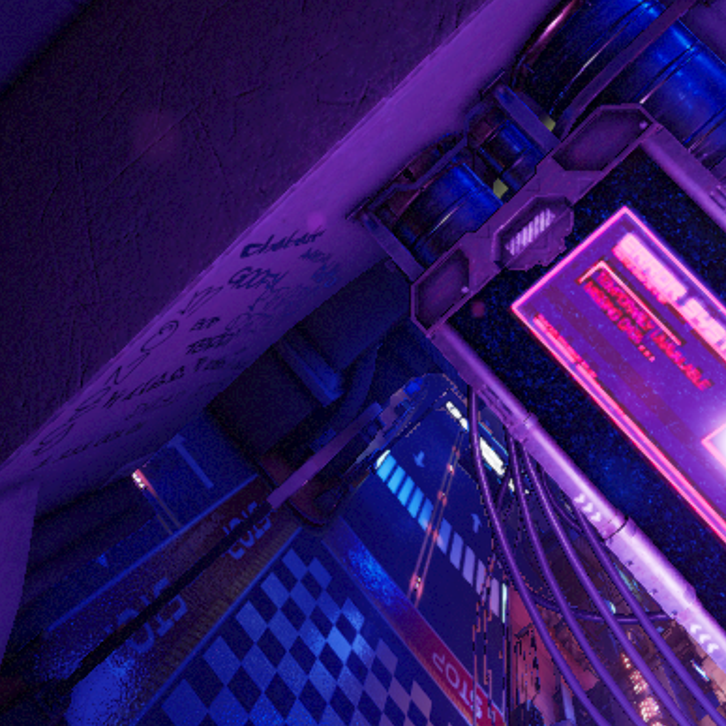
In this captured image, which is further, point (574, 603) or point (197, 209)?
point (574, 603)

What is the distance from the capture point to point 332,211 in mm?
6588

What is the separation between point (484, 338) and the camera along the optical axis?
629cm

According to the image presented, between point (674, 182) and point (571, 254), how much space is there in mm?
1160

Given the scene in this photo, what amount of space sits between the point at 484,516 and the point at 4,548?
39911mm

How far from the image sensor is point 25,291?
6024 millimetres

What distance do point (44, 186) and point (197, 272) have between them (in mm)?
1808

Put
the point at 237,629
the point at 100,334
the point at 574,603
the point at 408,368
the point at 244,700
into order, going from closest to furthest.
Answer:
the point at 100,334 → the point at 244,700 → the point at 237,629 → the point at 408,368 → the point at 574,603

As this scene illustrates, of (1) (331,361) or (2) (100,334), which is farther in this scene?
(1) (331,361)

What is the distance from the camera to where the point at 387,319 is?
76.5 ft

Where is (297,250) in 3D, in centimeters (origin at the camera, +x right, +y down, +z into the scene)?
(-74, -134, 691)

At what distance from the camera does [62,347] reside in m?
5.99

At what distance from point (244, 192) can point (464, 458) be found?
20.4 m

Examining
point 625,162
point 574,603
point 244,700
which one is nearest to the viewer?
point 625,162

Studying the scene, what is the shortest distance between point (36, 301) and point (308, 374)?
1761 cm

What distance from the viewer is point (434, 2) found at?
15.7 ft

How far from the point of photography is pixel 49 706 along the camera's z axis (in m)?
11.9

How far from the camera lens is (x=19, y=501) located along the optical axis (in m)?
7.26

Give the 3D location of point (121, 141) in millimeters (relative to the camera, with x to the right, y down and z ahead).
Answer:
(-2281, -2123, 5622)

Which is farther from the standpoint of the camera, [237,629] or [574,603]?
[574,603]

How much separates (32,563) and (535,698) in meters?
27.0

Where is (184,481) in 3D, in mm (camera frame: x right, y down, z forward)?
(-5650, 3607, 20697)

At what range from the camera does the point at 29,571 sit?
30.4 ft
